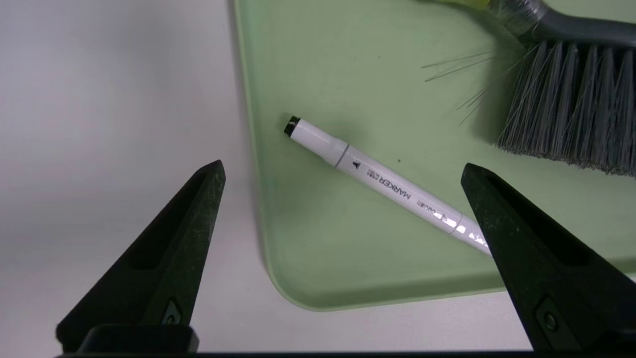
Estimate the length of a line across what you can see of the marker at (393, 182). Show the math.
Physical size ≈ 1.5 cm
Edges: (385, 196), (398, 174)
Apparent size = √((398 − 385)² + (196 − 174)²) = 26 px
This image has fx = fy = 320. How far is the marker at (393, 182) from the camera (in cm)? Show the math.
Depth = focal length × physical size ÷ apparent size = 320 × 1.5 ÷ 26 = 18.5 cm
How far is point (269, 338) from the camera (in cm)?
21.3
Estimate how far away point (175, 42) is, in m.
0.198
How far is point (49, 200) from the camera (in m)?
0.204
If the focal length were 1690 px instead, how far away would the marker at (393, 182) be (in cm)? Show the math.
Depth = focal length × physical size ÷ apparent size = 1690 × 1.5 ÷ 26 = 97.5 cm
